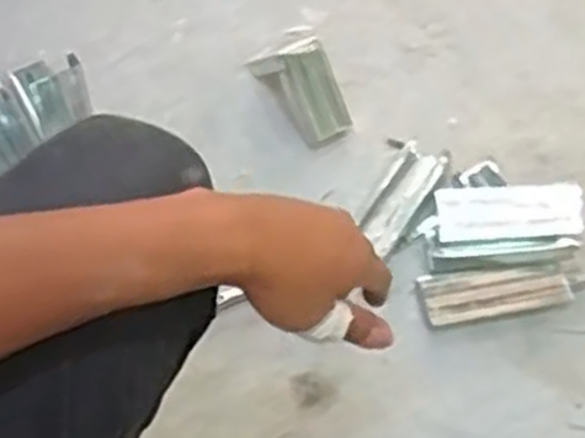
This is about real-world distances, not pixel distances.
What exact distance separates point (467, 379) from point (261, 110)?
1.208 ft

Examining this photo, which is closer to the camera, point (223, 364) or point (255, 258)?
point (255, 258)

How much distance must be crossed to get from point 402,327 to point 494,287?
9.8 centimetres

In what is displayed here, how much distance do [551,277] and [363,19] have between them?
0.338 m

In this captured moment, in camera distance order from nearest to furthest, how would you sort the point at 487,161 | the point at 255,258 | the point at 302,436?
the point at 255,258
the point at 302,436
the point at 487,161

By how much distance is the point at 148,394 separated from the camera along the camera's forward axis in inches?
19.45

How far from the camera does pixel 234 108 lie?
38.82 inches

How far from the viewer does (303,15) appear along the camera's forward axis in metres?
0.970

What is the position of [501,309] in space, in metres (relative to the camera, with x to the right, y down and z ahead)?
(0.195, 0.085, 0.839)

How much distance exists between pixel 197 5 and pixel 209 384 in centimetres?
42.4

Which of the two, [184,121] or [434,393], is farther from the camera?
[184,121]

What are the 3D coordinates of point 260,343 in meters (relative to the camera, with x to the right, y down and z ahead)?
(-0.028, 0.111, 0.806)

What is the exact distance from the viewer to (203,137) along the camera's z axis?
985 millimetres

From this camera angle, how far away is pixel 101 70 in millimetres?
979

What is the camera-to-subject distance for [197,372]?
79.6cm

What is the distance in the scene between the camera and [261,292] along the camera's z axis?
1.520 ft

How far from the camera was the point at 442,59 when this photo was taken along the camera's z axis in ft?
3.080

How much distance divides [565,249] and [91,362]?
20.38 inches

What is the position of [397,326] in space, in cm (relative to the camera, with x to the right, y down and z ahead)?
(9.5, 9.8, 82.2)

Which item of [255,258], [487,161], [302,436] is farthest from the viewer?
[487,161]

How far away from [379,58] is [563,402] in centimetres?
39.2

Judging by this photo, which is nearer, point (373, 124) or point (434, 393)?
point (434, 393)

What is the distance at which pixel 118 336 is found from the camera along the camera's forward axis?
48.5 cm
